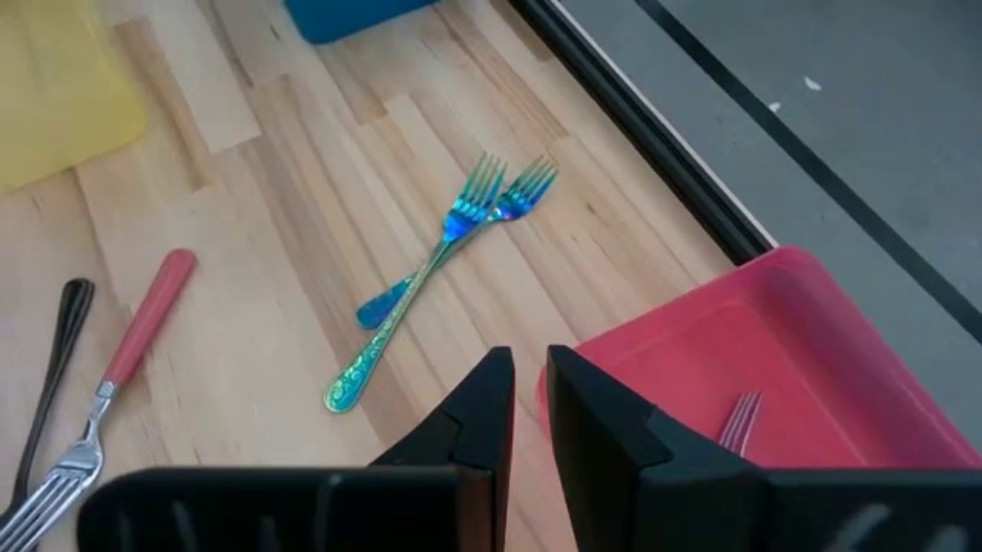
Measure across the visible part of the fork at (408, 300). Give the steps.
True size ~ 21.7 cm
Endpoints: (335, 411), (500, 162)
Size in the image = sqrt((500 - 335)**2 + (411 - 162)**2) = 299 px
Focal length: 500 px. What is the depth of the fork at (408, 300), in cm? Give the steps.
Depth = focal length * true size / size in the image = 500 * 21.7 / 299 = 36.3 cm
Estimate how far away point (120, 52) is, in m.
0.42
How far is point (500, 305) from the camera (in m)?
0.34
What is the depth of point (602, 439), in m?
0.07
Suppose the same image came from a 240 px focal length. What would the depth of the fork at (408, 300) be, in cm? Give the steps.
Depth = focal length * true size / size in the image = 240 * 21.7 / 299 = 17.4 cm
